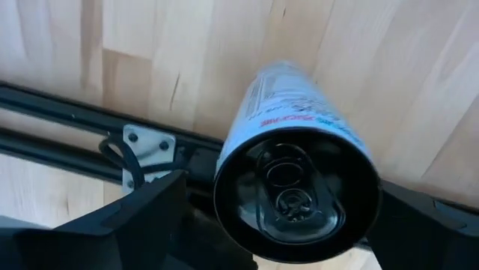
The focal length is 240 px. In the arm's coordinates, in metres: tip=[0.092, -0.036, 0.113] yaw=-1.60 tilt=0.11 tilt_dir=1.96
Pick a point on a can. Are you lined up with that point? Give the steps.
Can: at (296, 187)
Spot straight below the gripper: (264, 179)
Offset right in the image ~ 0.011 m
Offset up in the image ~ 0.013 m (as if seen from straight overhead; perspective puts the point's pixel below the landing spot)
Image right, in the arm's axes = (cos(yaw), sin(yaw)) = (cos(-1.60), sin(-1.60)) = (-0.029, -1.000)
Image up, in the arm's axes = (-sin(yaw), cos(yaw)) = (1.000, -0.029)
Move = offset right * image right + offset up * image up = 0.011 * (-0.029, -1.000) + 0.013 * (1.000, -0.029) = (0.013, -0.011) m
New position = tip + move = (0.092, -0.036) + (0.013, -0.011) = (0.105, -0.047) m
Length of the move = sqrt(0.013**2 + (-0.011)**2) = 0.017 m
Lined up (within 0.02 m)? 0.017 < 0.02, so yes
